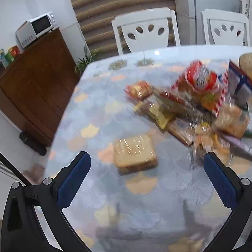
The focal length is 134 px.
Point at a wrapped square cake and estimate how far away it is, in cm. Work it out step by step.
Location: (134, 153)
Edges: (112, 159), (154, 149)
Size in the image = √((154 - 112)² + (159 - 149)²) = 43 px
True size ≈ 8.1 cm
Distance = focal length × true size / size in the image = 134 × 8.1 / 43 = 25.2 cm
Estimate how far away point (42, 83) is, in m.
1.005
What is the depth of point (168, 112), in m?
0.294
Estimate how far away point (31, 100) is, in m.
0.874
